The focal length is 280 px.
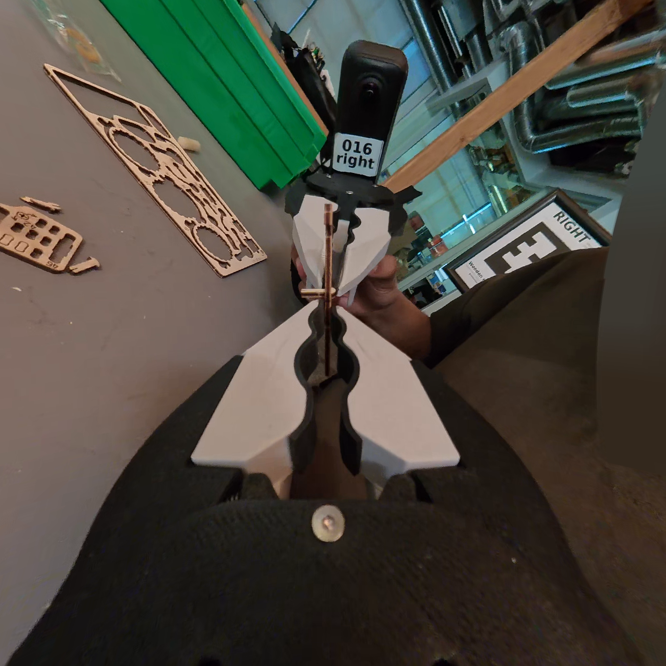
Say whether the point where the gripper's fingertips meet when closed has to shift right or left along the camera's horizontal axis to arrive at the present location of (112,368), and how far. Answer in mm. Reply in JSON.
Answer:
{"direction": "left", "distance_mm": 97}

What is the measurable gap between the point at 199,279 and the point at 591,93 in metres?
3.277

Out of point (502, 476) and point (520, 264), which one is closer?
point (502, 476)

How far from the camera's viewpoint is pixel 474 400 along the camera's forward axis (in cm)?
20.8

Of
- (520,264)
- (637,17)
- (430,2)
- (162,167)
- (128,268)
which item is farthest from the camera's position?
(430,2)

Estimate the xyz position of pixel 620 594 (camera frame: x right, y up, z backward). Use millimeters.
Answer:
(108, -98, -105)

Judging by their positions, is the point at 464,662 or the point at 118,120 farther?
the point at 118,120

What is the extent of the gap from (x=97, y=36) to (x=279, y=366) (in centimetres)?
37.3

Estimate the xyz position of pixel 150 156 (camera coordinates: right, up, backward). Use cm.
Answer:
(-14.6, 14.1, -22.3)

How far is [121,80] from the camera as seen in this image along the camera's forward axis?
0.780 feet

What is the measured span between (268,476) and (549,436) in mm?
172

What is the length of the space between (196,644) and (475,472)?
0.057 metres

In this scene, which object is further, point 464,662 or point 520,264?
point 520,264

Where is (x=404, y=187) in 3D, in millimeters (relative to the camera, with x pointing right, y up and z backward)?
(639, 1305, -2506)

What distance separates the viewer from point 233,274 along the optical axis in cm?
23.3

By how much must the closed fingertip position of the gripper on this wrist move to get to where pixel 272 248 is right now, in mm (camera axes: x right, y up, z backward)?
(-70, 82, -167)

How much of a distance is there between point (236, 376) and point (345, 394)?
0.173m

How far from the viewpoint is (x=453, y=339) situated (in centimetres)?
34.4

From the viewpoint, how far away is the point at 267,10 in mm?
4522

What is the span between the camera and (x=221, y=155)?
34.0 cm

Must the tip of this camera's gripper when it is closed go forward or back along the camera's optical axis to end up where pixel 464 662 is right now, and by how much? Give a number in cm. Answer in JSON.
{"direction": "back", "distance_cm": 11.6}

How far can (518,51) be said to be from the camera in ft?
9.080

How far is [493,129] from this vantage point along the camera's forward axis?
4.229 meters

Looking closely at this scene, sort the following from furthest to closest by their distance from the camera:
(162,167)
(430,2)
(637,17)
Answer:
(430,2) > (637,17) > (162,167)

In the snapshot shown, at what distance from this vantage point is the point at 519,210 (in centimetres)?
322.4

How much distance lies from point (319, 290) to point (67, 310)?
0.109m

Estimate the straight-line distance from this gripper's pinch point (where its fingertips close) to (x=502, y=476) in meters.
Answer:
0.109
